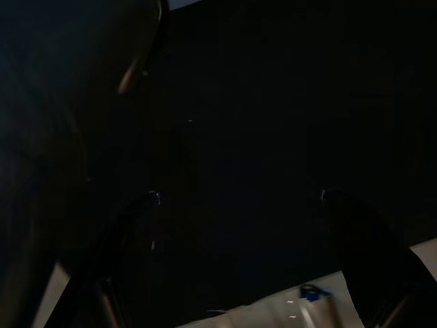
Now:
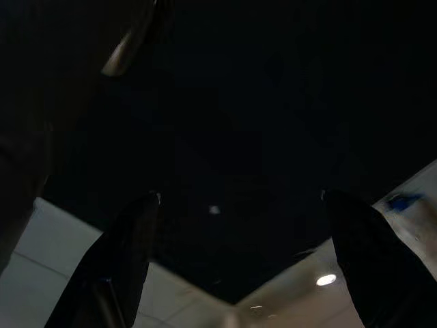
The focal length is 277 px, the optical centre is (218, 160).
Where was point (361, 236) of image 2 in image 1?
on the gripper
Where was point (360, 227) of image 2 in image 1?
on the gripper
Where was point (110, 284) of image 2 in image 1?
on the gripper
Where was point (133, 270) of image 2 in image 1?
on the gripper
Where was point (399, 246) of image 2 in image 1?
on the gripper
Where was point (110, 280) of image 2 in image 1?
on the gripper
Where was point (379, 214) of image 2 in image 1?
on the gripper
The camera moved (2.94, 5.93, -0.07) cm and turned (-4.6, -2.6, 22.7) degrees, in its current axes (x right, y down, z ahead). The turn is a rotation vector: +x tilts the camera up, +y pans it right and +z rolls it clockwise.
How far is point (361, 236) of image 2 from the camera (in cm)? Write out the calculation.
In image 1: it moves with the camera, so can't triangulate
Depth: about 8.0 cm
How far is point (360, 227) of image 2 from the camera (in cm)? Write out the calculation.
In image 1: it moves with the camera, so can't triangulate
Depth: about 8.2 cm
